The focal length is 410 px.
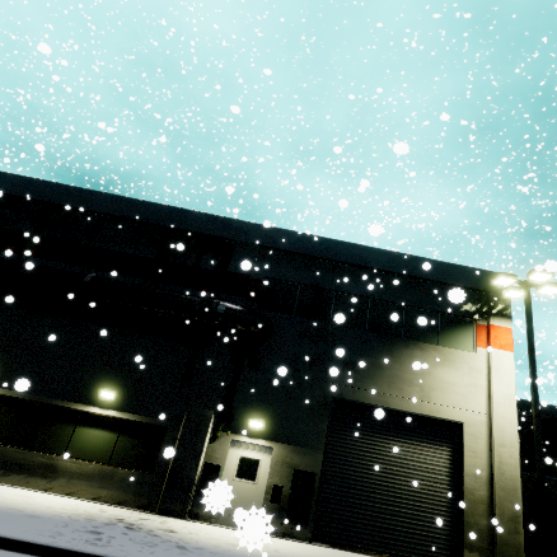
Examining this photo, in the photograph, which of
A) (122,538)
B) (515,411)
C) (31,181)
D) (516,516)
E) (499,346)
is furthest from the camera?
(31,181)

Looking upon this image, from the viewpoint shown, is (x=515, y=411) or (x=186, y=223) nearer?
(x=515, y=411)

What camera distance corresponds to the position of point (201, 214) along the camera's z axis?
17.9m

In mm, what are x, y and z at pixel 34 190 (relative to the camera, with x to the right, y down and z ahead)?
(-10224, -3780, 18108)

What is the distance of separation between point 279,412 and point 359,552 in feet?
16.3

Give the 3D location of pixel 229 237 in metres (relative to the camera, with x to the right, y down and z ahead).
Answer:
(-1.98, -1.76, 17.44)

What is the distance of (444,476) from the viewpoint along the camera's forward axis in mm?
14479

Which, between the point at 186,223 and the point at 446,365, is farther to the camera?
the point at 186,223

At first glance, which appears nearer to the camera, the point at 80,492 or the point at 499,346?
the point at 80,492

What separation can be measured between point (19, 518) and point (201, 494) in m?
5.59

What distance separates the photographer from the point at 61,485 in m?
14.1

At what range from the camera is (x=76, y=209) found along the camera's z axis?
18.0 m

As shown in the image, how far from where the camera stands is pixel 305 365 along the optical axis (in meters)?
15.6

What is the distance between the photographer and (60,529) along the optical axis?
9160 millimetres

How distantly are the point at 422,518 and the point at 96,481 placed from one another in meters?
10.9

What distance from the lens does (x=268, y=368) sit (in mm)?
15583

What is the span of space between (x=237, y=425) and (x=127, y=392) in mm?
4059

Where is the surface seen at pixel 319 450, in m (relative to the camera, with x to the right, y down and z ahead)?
(1.53, 6.02, 14.50)

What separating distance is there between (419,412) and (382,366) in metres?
2.09

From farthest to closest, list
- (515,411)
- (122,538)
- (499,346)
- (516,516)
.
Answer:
(499,346), (515,411), (516,516), (122,538)

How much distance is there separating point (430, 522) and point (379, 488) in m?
1.97

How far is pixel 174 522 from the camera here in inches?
483

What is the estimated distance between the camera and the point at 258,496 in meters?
14.0
